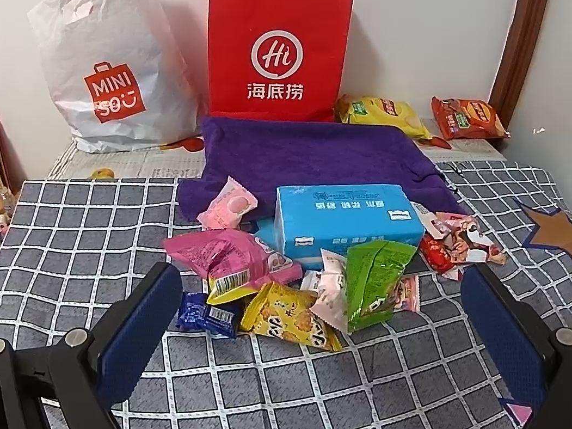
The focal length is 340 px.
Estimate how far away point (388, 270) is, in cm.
28.2
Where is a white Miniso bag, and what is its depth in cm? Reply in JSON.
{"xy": [111, 69], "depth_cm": 42.1}
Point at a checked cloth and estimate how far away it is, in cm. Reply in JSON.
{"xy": [328, 391], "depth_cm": 23.9}
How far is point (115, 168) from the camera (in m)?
0.464
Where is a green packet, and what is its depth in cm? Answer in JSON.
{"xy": [375, 282], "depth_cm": 27.6}
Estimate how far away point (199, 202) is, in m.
0.382
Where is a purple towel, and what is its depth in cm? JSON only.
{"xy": [307, 151], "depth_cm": 55.8}
